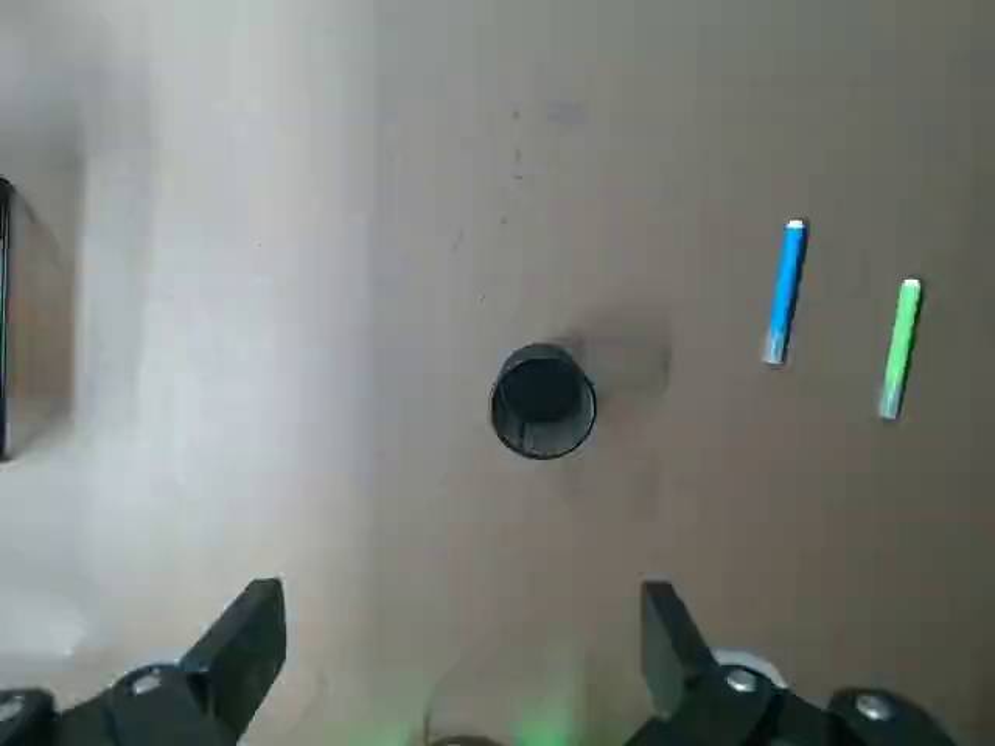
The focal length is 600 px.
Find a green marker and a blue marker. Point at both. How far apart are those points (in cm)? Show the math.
Green marker: at (910, 296), depth ≈ 56.0 cm
Blue marker: at (793, 255), depth ≈ 56.1 cm
Gap in the image plane ≈ 11.6 cm
Depth gap = 56.1 − 56.0 = 0.1 cm
Straight-line distance = √(gap in the image plane² + depth gap²) = √(11.6² + 0.1²) = 11.6 cm
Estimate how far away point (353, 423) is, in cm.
61.7
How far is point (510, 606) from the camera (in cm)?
64.3
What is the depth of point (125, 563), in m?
0.661
